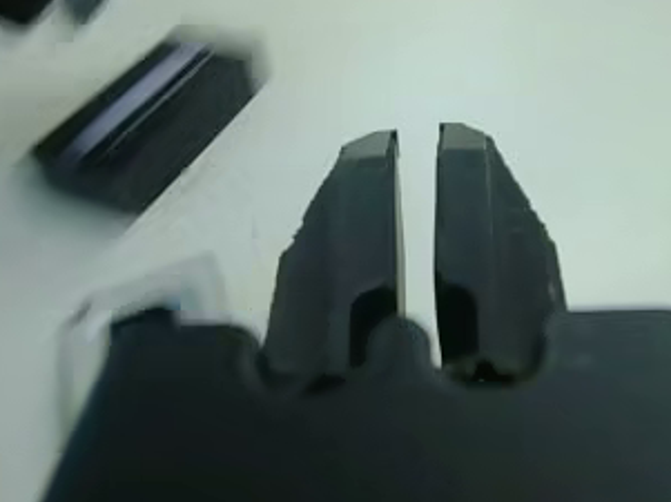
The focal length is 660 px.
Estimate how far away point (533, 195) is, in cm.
29.8
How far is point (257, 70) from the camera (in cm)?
39.0
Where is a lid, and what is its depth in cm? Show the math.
Position in the image: (143, 119)
Opposite edges: (72, 193), (242, 48)
Span in pixels = sqrt((242 - 72)**2 + (193 - 48)**2) = 223 px
Actual span ~ 11.6 cm
Distance from the camera = focal length * actual span / span in pixels = 660 * 11.6 / 223 = 34.3 cm
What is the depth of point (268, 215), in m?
0.300
